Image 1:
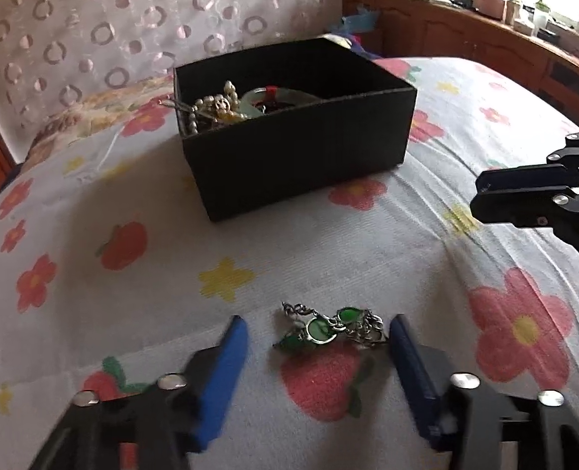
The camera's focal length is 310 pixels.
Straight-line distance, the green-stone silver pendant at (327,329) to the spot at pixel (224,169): 8.8 cm.
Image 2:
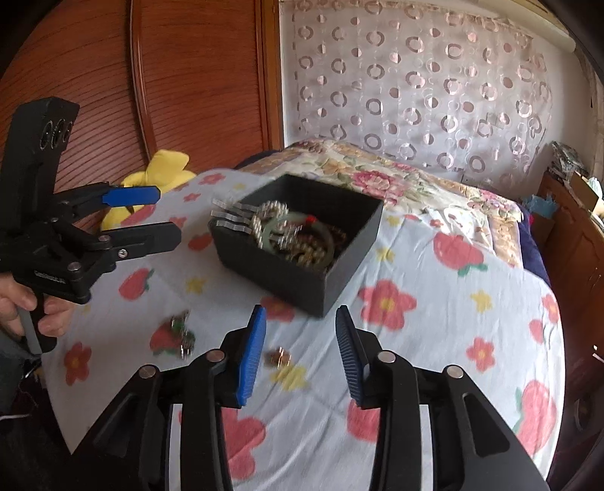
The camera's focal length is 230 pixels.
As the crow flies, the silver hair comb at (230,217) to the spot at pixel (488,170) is 208.0 cm.
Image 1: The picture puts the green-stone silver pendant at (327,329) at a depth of 12.0 cm.
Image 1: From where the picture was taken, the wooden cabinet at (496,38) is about 92.3 cm away.
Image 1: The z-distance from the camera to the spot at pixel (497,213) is 12.5 cm.
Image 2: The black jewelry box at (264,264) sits 18.8 cm from the camera.
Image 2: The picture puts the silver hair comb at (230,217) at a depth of 22.5 cm.
